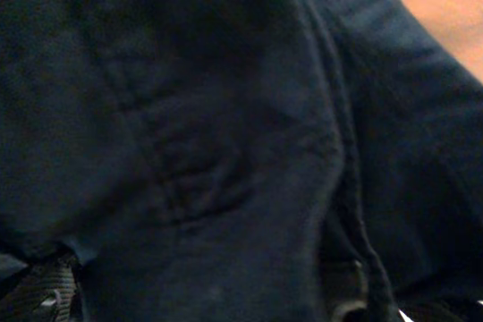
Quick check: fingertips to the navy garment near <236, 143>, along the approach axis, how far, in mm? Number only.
30
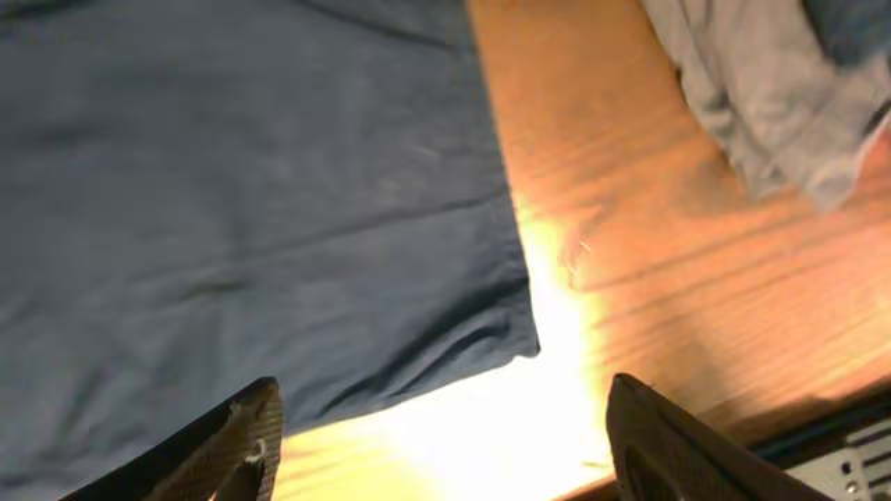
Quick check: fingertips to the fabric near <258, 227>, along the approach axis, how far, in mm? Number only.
162
